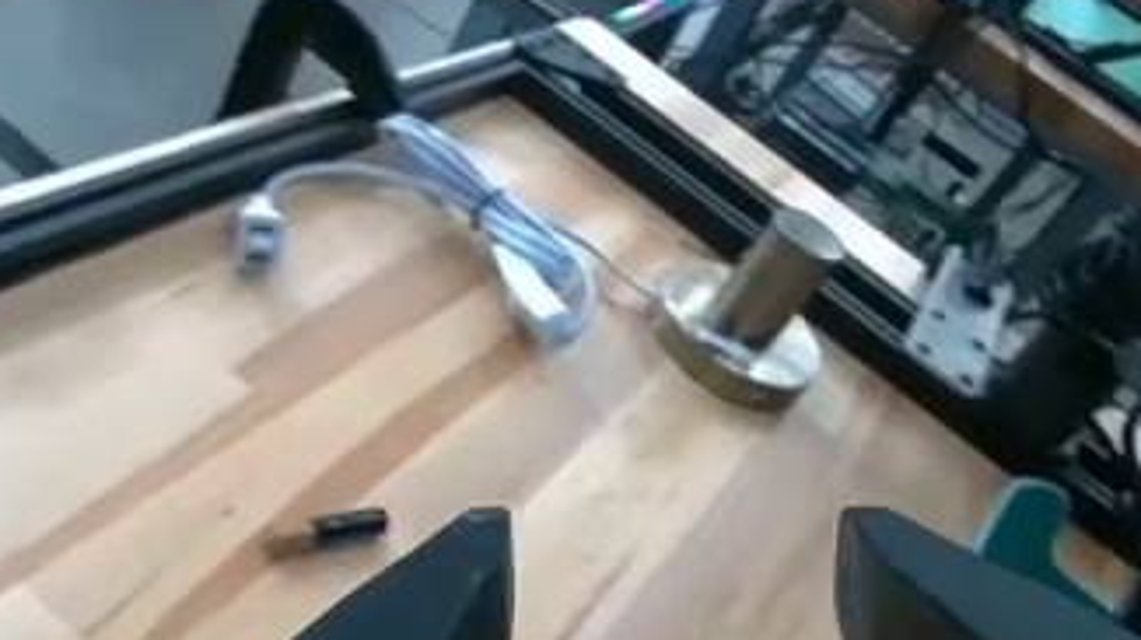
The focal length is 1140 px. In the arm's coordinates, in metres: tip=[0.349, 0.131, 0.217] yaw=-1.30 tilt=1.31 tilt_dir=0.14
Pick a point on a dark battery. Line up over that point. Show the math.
Dark battery: pixel (330, 529)
Where the gripper would land: below the image
Offset right in the image ≈ -0.004 m
Offset up in the image ≈ 0.197 m
Image right, in the arm's axes = (cos(yaw), sin(yaw)) = (cos(-1.30), sin(-1.30)) = (0.267, -0.964)
Image up, in the arm's axes = (-sin(yaw), cos(yaw)) = (0.964, 0.267)
Move = offset right × image right + offset up × image up = -0.004 × (0.267, -0.964) + 0.197 × (0.964, 0.267) = (0.189, 0.056) m
Goal = tip + move = (0.349, 0.131) + (0.189, 0.056) = (0.538, 0.187) m
Distance to move = √(0.189² + 0.056²) = 0.197 m
Lined up before the move (within 0.02 m)? 0.197 ≥ 0.02, so no
